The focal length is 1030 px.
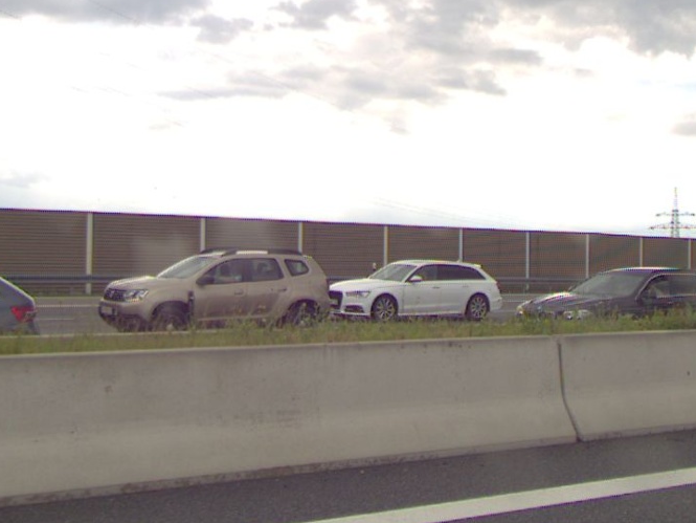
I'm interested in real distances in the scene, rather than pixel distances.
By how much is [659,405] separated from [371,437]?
2950mm

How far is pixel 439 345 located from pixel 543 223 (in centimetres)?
4896

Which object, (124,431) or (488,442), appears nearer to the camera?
(124,431)

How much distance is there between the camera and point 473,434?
752 cm

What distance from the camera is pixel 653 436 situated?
815cm

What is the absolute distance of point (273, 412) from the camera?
673 cm

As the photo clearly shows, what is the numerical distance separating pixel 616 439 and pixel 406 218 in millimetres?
40995

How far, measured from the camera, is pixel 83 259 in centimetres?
3811

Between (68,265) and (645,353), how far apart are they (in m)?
31.6

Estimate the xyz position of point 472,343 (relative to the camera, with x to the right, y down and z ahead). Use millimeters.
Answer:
(920, 587, 7805)

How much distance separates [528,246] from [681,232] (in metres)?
14.3

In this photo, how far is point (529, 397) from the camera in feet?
26.3

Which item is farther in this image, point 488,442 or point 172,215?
point 172,215

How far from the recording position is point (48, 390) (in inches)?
233

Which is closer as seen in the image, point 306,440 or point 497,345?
point 306,440

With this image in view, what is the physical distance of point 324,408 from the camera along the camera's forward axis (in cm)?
696

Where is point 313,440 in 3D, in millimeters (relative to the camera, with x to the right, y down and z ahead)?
(-235, 1133, 6816)

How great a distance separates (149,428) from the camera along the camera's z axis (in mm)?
6262

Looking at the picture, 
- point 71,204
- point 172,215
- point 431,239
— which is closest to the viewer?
point 71,204

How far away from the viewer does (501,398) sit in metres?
7.89

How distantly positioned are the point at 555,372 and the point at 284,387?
250cm

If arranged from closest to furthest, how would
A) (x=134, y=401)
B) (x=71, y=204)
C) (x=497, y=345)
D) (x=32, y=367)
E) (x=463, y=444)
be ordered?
(x=32, y=367)
(x=134, y=401)
(x=463, y=444)
(x=497, y=345)
(x=71, y=204)

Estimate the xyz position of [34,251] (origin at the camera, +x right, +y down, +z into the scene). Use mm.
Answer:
(-11468, -383, 36910)
